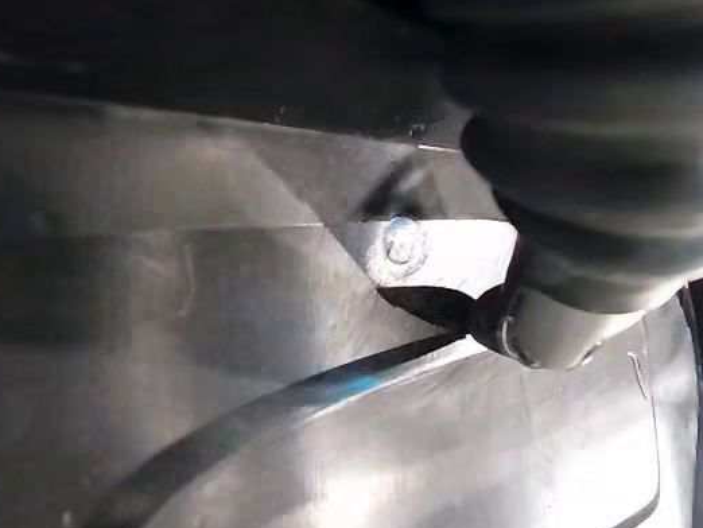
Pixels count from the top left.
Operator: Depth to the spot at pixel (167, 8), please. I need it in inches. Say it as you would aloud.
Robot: Two inches.
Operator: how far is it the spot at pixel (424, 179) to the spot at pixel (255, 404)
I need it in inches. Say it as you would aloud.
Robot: Three inches.
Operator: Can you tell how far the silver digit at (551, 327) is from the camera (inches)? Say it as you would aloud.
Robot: Three inches.
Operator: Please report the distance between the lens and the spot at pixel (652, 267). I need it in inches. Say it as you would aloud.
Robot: Two inches.
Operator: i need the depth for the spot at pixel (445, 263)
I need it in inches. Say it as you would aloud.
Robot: Four inches.
